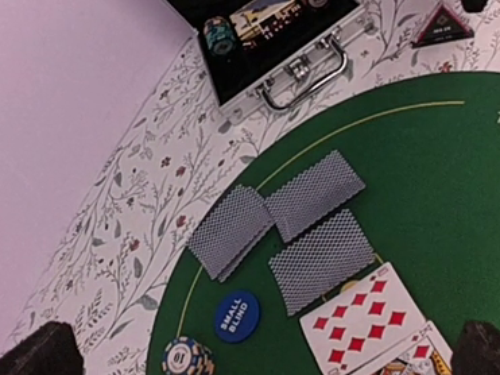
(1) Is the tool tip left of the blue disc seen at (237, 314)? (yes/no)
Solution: no
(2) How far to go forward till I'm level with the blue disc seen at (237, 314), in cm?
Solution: About 20.3 cm along the axis.
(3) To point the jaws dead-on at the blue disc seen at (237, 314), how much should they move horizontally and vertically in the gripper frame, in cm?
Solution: It's 2.5 cm left and 22.5 cm down.
